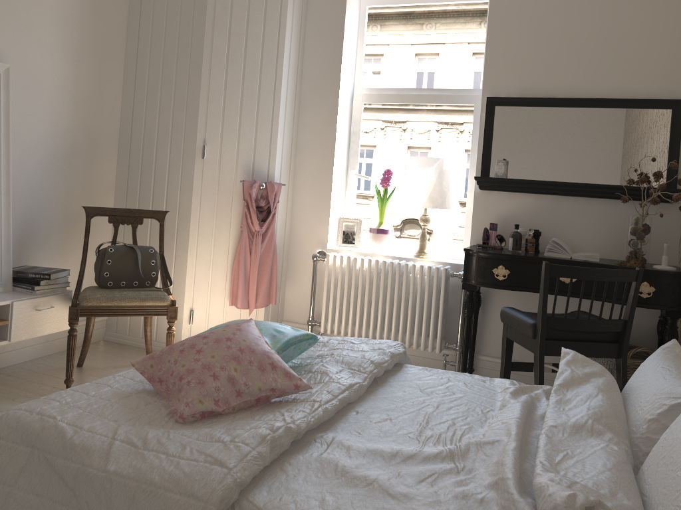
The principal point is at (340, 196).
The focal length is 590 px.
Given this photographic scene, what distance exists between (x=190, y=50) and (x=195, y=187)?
0.85 meters

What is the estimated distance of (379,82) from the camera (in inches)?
164

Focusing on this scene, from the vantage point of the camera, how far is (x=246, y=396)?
4.91 feet

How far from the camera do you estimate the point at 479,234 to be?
11.8 feet

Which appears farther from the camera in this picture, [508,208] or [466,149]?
[466,149]

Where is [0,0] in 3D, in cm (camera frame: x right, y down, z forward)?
(-173, -100, 300)

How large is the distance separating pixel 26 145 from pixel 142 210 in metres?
0.70

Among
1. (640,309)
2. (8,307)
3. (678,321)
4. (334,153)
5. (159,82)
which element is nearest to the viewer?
(8,307)

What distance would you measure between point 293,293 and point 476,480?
2.87 meters

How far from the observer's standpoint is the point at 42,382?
9.76 feet

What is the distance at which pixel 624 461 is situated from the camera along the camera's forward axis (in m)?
1.25

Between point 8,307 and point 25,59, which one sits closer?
point 8,307

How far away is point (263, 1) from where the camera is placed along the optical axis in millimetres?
3744

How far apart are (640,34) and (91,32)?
3.21 metres

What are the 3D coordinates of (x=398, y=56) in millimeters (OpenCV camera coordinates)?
(409, -979, 4120)

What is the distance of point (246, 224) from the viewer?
369cm

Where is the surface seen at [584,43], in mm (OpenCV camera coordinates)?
(1416, -887, 3409)

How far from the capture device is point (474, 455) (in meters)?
1.38

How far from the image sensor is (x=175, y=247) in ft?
12.0

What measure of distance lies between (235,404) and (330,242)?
8.40 feet

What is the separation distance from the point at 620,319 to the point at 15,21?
3305 millimetres

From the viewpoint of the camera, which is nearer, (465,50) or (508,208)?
(508,208)

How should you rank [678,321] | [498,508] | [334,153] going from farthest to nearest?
[334,153], [678,321], [498,508]
